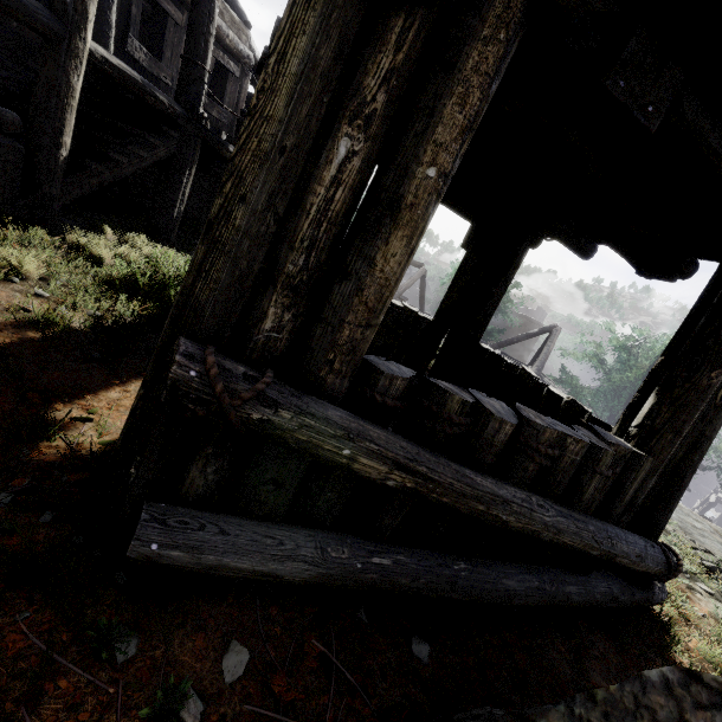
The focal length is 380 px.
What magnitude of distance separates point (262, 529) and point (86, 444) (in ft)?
3.94

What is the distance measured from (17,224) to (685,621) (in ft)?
27.3

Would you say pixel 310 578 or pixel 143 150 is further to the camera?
pixel 143 150

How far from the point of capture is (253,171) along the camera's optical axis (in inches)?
52.1

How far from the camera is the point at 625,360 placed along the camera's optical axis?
29005mm

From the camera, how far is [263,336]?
1.52 meters

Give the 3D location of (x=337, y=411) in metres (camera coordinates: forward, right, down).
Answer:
(1.54, -0.09, 0.20)

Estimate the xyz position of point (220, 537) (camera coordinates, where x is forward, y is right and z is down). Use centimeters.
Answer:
(154, -57, 71)

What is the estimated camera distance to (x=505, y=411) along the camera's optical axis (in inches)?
78.2

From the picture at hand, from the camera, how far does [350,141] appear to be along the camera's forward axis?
4.44 feet

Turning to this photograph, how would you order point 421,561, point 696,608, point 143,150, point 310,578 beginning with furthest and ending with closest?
point 143,150
point 696,608
point 421,561
point 310,578

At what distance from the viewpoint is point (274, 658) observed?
1498 millimetres

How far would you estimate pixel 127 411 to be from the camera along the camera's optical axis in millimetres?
2494

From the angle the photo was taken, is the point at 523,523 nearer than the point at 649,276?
Yes

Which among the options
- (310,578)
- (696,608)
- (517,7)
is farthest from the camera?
(696,608)

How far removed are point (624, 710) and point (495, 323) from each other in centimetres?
4357

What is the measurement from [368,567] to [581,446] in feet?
4.36

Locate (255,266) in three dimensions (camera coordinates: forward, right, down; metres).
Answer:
(1.43, -0.40, -0.36)

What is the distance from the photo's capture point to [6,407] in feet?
6.75

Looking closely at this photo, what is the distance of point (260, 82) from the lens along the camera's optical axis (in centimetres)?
130

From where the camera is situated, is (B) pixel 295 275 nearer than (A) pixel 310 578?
Yes

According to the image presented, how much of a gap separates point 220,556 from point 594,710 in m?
1.37

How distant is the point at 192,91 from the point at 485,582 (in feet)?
27.5
